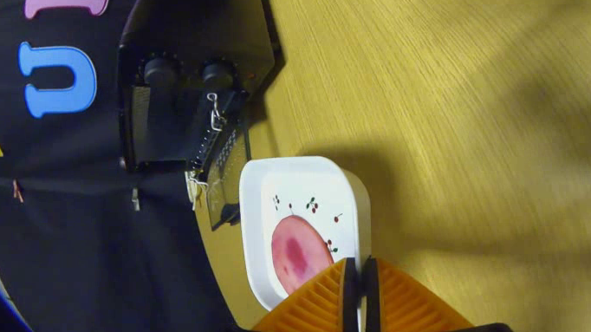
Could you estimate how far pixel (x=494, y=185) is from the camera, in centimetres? 12.8 centimetres
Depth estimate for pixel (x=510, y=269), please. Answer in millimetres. 121 millimetres
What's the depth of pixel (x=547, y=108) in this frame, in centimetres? 9.5 centimetres
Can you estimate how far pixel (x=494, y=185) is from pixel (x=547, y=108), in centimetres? 5.9 centimetres
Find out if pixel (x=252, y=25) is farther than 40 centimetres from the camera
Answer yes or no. no
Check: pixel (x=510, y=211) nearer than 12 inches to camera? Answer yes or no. yes
